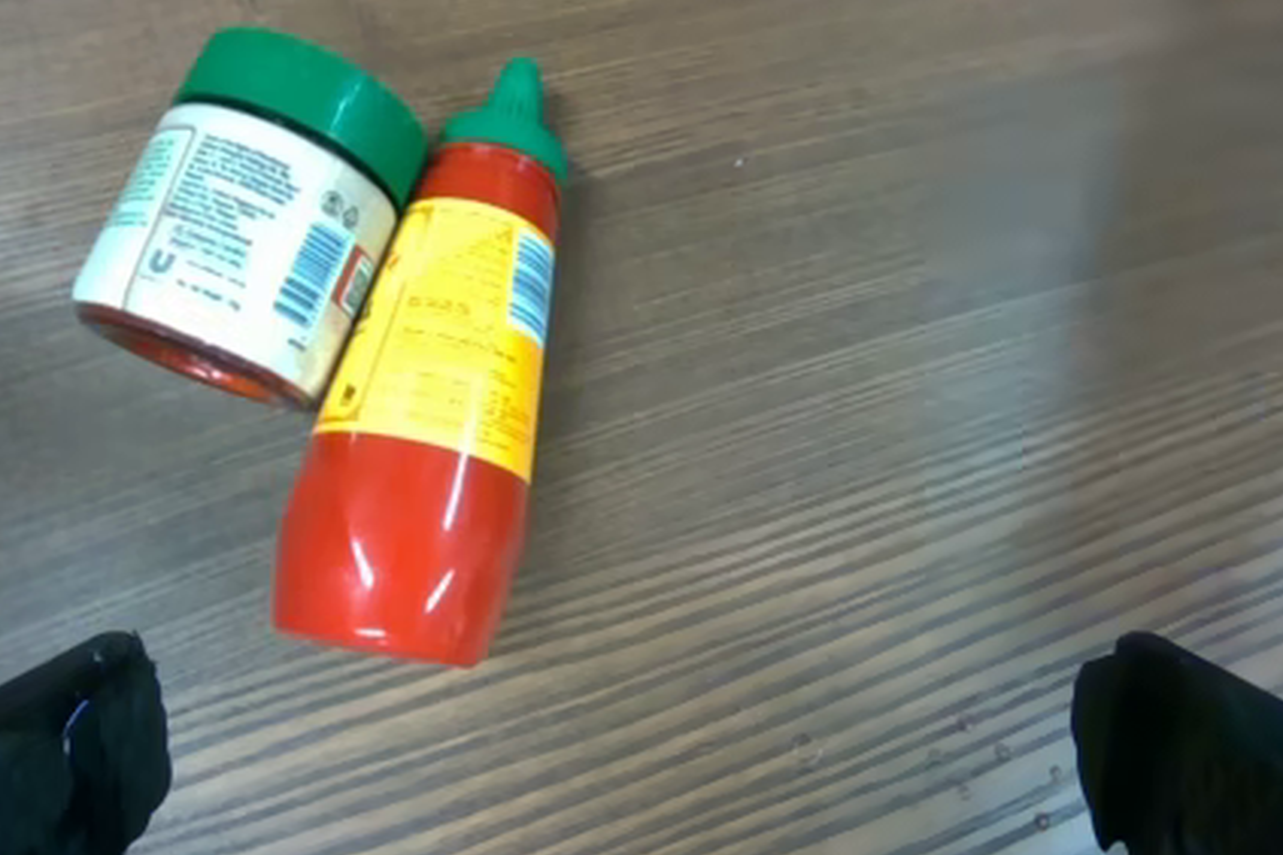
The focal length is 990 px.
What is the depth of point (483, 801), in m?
0.277
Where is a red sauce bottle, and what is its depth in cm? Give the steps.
Location: (432, 410)
Opposite edges: (352, 337), (542, 375)
Apparent span = √((542 - 352)² + (375 - 337)²) = 194 px
Real span ≈ 5.1 cm
Distance from the camera = focal length × real span / apparent span = 990 × 5.1 / 194 = 26.0 cm
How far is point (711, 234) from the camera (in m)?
0.333
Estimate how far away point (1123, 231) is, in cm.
36.7
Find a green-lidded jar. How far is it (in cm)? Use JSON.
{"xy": [247, 216], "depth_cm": 23.6}
